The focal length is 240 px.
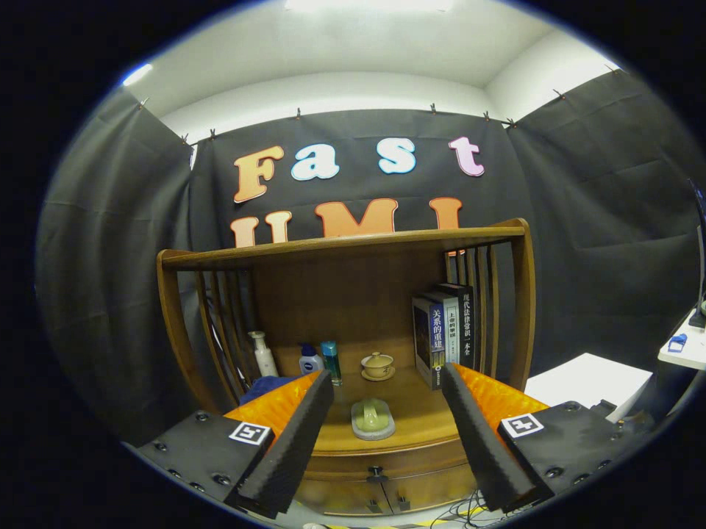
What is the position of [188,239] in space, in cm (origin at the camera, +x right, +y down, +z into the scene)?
(-84.8, -14.3, 98.1)

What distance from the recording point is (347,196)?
3.451 ft

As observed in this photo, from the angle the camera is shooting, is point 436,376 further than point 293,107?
No

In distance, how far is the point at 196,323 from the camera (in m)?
0.850

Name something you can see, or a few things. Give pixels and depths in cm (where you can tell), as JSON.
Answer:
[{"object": "countertop", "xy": [422, 415], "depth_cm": 37.0}, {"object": "teacup", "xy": [378, 364], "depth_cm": 54.7}, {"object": "cabinet", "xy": [378, 470]}, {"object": "brush", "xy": [373, 418], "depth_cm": 34.0}]

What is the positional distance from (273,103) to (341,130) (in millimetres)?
649

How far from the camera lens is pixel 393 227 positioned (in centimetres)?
104.1

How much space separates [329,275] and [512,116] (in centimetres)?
165.8

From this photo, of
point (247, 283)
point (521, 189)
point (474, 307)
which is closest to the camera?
point (474, 307)

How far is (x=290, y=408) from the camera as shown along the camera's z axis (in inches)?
3.57

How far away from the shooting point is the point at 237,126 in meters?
1.133

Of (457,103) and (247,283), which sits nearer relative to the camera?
(247,283)

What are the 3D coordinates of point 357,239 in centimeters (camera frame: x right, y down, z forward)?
(0.5, -3.4, 28.2)

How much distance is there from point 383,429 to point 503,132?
5.569 feet

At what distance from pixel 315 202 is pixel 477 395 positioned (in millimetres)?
1074

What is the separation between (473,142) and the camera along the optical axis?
1.047 meters

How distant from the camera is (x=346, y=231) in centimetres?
104.5

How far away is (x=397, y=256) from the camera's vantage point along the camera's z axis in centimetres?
62.3
